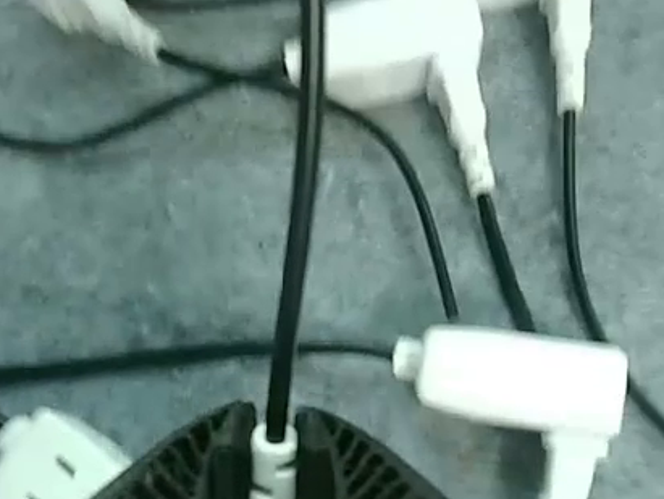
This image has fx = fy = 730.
The surface at (461,178) and the surface at (365,357): distance (inches)? Number only. 2.4
Tell me which of the surface at (365,357) and the surface at (199,26) is more distant from the lens. surface at (199,26)
How far off is the surface at (642,281) from the surface at (527,328) (inches)? Number only. 1.4
